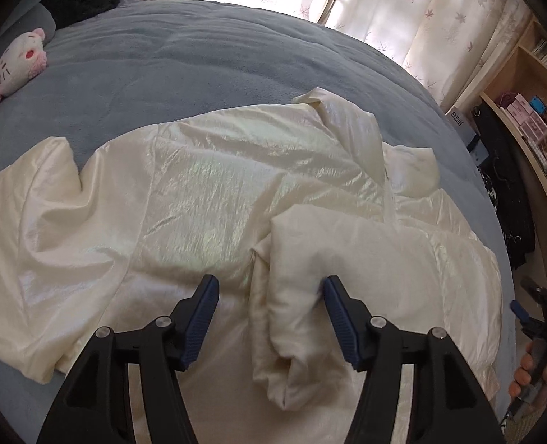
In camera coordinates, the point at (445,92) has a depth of 38 in.
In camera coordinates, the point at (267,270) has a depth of 6 in.
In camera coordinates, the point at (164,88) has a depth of 9 in.
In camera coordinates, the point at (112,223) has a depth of 6 in.
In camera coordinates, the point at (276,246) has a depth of 6 in.
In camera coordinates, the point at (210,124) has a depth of 7 in.
